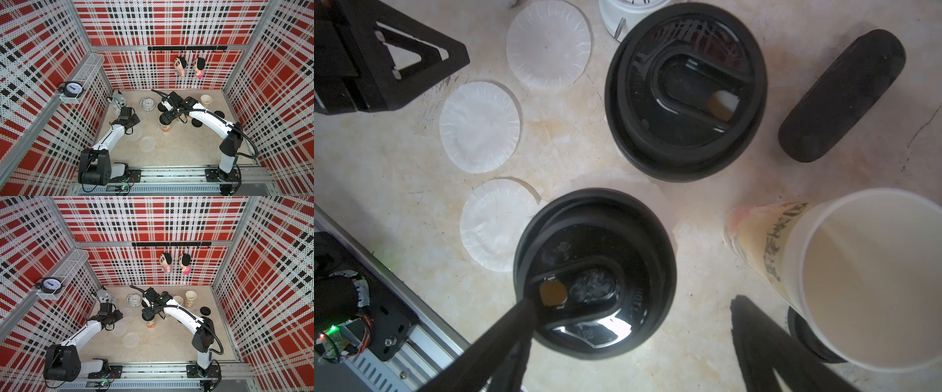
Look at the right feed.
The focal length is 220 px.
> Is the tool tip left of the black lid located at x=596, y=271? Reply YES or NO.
NO.
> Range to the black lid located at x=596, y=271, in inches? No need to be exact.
4 in.
